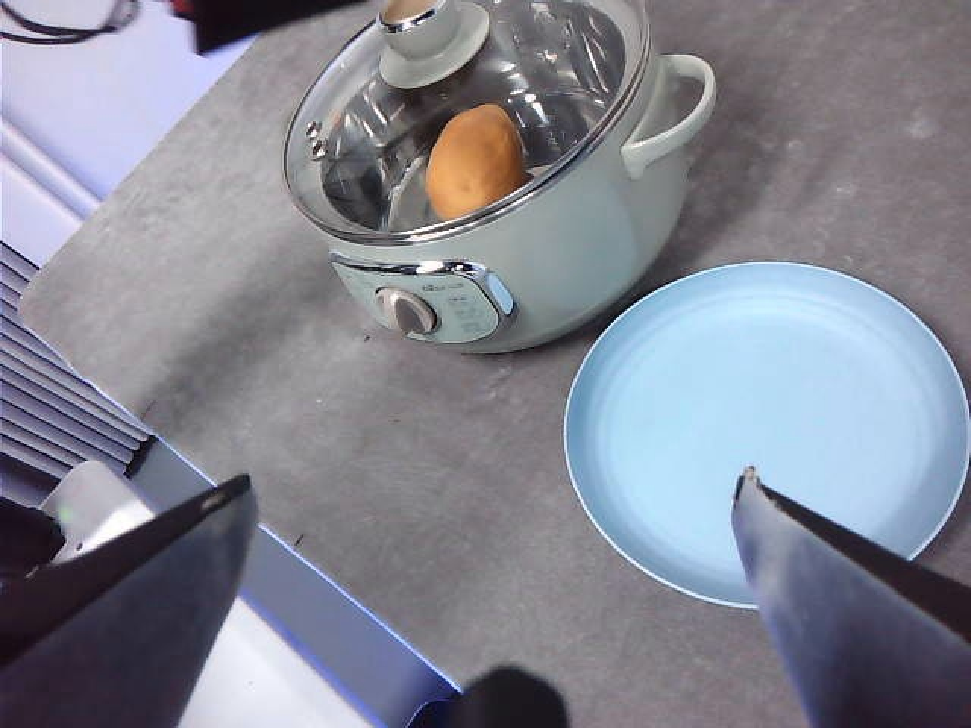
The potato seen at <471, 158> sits 33.8 cm from the gripper's fingertips.
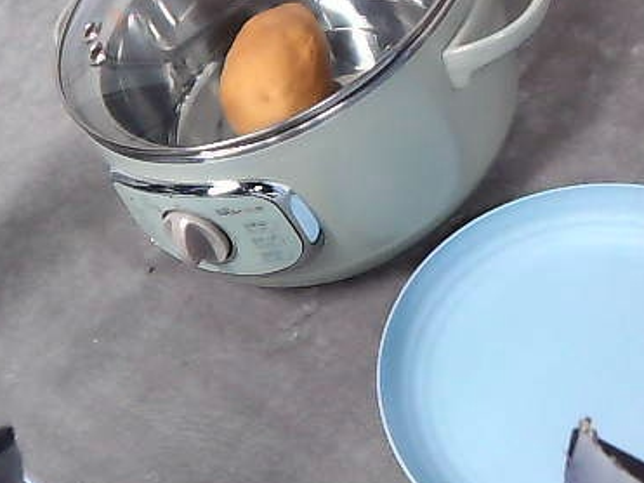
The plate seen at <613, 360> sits 29.2 cm from the gripper's fingertips.
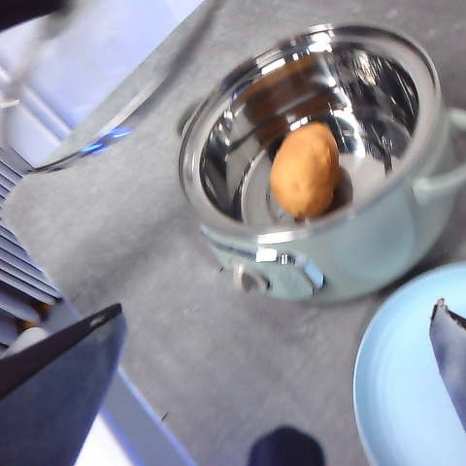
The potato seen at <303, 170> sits 27.2 cm from the gripper's fingertips.
